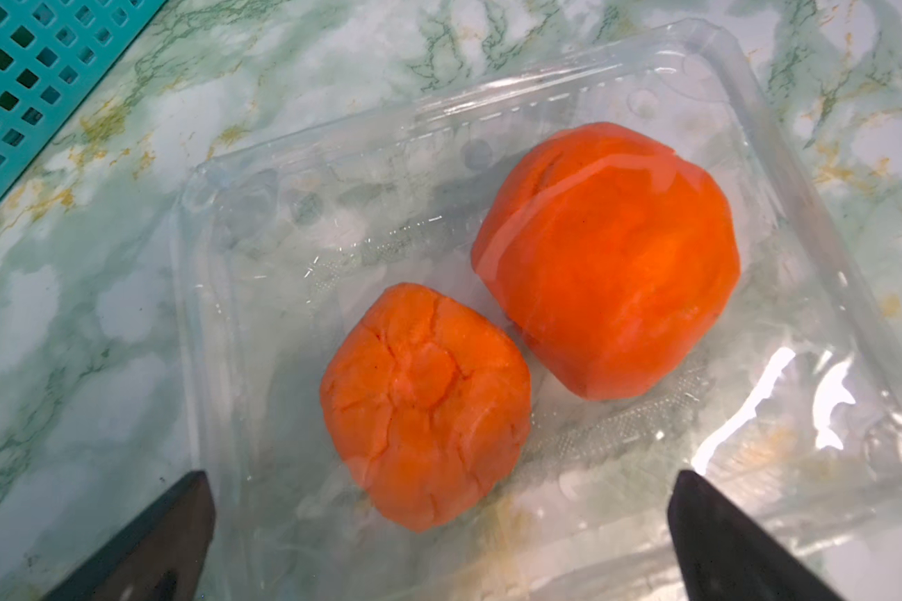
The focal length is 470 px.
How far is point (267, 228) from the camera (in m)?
0.196
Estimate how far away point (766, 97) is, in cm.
20.4
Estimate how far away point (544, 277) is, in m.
0.123
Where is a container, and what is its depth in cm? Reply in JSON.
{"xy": [347, 209], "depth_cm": 19.7}
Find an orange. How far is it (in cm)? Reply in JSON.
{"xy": [425, 383], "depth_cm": 13.1}
